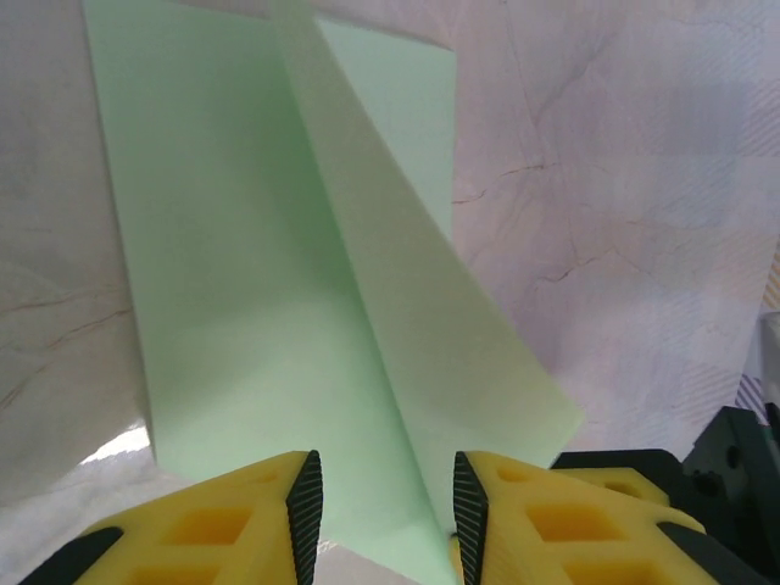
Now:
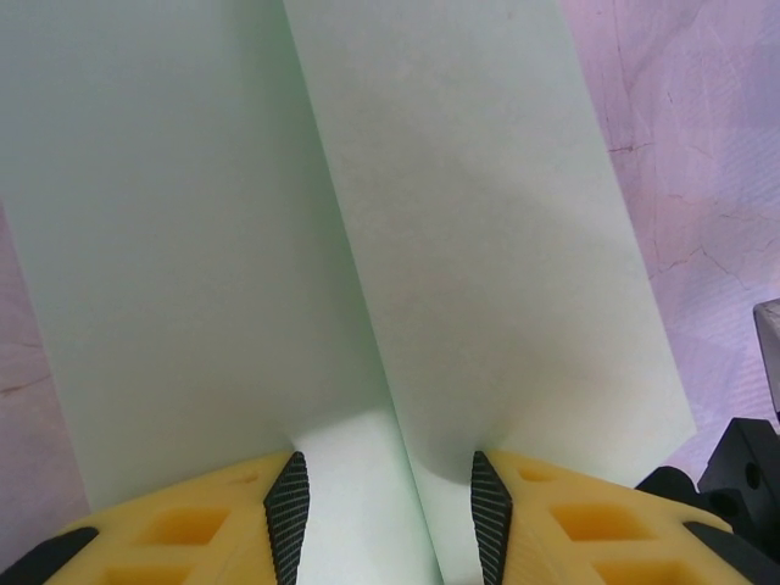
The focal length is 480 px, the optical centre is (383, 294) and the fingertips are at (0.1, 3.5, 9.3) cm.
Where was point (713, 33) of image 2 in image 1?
[602, 81]
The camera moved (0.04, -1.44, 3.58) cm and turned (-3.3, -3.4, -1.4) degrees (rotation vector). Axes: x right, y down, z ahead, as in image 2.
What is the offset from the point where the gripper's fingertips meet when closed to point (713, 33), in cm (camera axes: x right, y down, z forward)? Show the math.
Same point in image 1: (602, 81)
Lens distortion: small
Without the rotation = (602, 81) rotated by (3.3, 3.4, 1.4) degrees = (650, 46)
Disparity in x = 650 - 713 = -63 px
Pixels from centre = 650 - 383 = 267 px
Depth = (focal length × move right - pixels from centre × move ahead) / disparity = (480 × 0.04 - 267 × 3.58) / (-63) = (19.2 - 955.86) / (-63) = -936.66 / (-63) = 14.9 cm
Right of the camera ≈ 10.4 cm
Down from the camera ≈ -8.2 cm
Offset = (right, down, depth) - fingertips = (10.4, -8.2, 14.9) - (0.1, 3.5, 9.3) = (10.3, -11.7, 5.6) cm
Between the fingers? no
